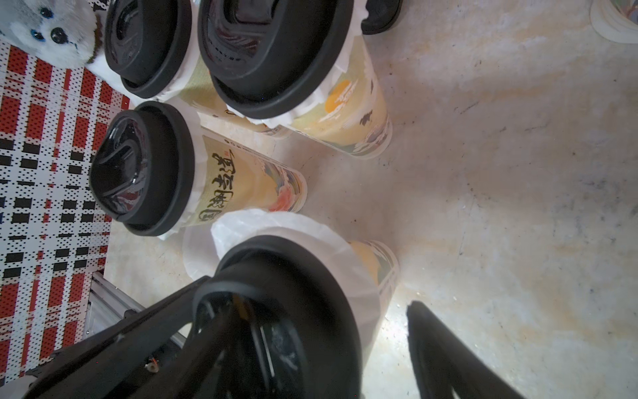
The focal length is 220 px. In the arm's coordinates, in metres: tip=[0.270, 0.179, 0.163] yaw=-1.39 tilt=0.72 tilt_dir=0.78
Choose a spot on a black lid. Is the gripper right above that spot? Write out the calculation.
Black lid: pixel (143, 167)
Spot straight below the gripper: (322, 323)
Gap right in the picture ≈ -0.112 m
Gap up in the picture ≈ 0.071 m
Picture right, in the arm's axes = (cos(yaw), sin(yaw)) = (cos(-1.39), sin(-1.39)) = (0.180, -0.984)
Picture up, in the arm's axes = (-sin(yaw), cos(yaw)) = (0.984, 0.180)
Move = gap right × picture right + gap up × picture up = -0.112 × (0.180, -0.984) + 0.071 × (0.984, 0.180) = (0.050, 0.123) m
Target = tip + move = (0.270, 0.179) + (0.050, 0.123) = (0.320, 0.302) m
Distance to move = √(0.050² + 0.123²) = 0.133 m
Lined up (within 0.02 m)? 0.133 ≥ 0.02, so no
